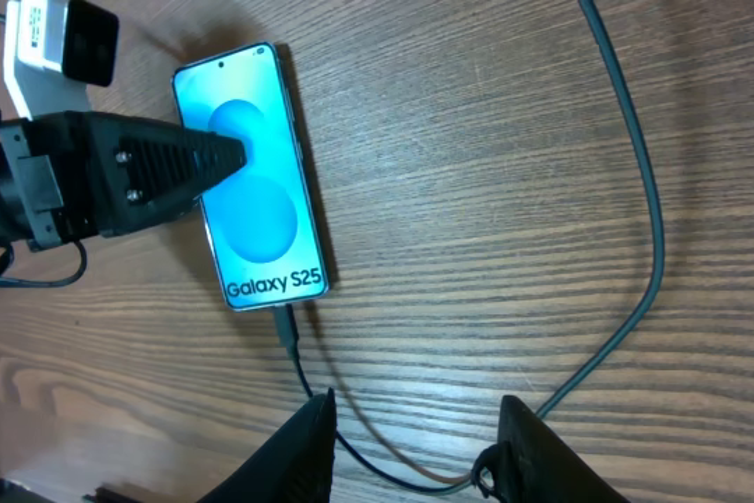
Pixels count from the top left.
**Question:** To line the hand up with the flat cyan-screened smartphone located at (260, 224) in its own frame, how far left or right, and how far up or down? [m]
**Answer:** You'd move 0.092 m left and 0.025 m down.

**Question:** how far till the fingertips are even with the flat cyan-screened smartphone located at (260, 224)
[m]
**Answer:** Around 0.175 m to go.

